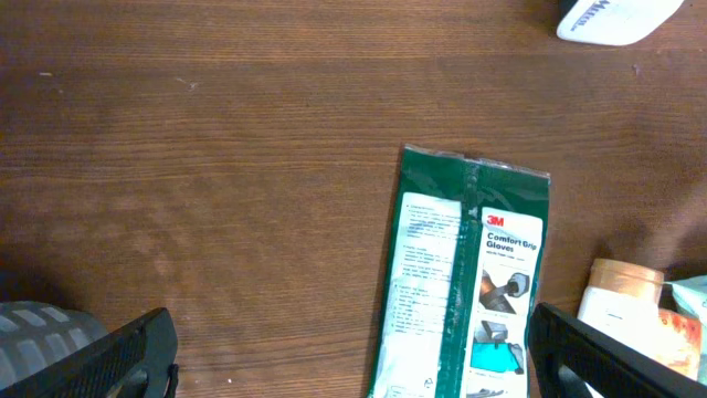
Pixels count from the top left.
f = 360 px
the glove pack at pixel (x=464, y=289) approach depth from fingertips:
6.6 inches
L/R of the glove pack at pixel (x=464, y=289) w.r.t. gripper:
right
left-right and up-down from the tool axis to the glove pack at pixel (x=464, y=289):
right 3.7 inches and down 5.1 inches
